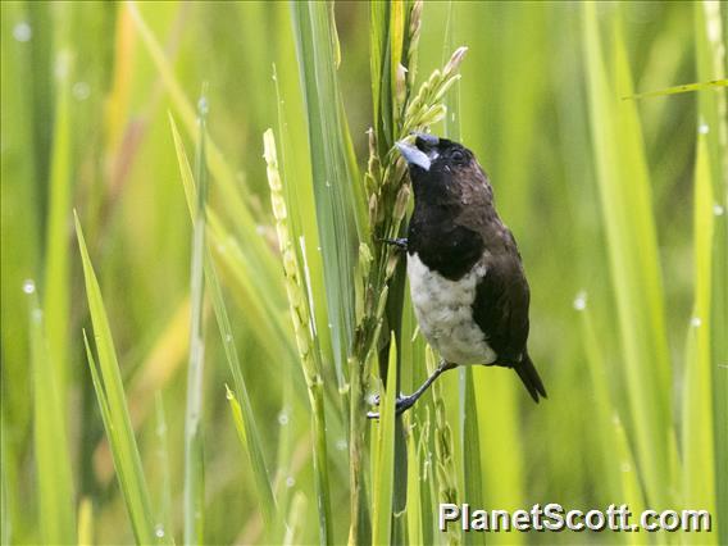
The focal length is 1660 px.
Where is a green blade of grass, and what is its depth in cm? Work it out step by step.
Location: (632, 254)
Edges: (590, 4), (663, 500)
Span in pixels = sqrt((663 - 590)^2 + (500 - 4)^2) = 501 px
Real span: about 21.0 cm
Distance from the camera = focal length * real span / span in pixels = 1660 * 21.0 / 501 = 69.6 cm
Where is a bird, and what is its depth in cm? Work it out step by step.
Location: (464, 267)
Edges: (428, 133), (536, 400)
Span in pixels = sqrt((536 - 428)^2 + (400 - 133)^2) = 288 px
Real span: about 10.5 cm
Distance from the camera = focal length * real span / span in pixels = 1660 * 10.5 / 288 = 60.5 cm
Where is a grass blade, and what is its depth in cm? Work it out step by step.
Location: (232, 364)
Edges: (171, 118), (271, 533)
Span in pixels = sqrt((271 - 171)^2 + (533 - 118)^2) = 427 px
Real span: about 14.0 cm
Distance from the camera = focal length * real span / span in pixels = 1660 * 14.0 / 427 = 54.4 cm
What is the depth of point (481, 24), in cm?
83.2
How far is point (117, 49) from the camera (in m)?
0.902
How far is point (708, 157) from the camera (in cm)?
66.0
